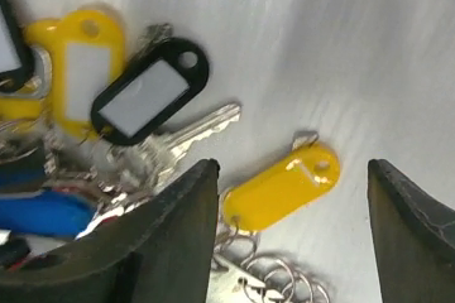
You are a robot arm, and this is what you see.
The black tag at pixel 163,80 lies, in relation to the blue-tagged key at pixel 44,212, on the right side of it in the image.
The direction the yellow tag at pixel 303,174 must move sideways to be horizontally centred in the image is left.
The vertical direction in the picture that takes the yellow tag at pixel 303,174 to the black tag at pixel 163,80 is up.
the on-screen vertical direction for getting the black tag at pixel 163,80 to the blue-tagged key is down
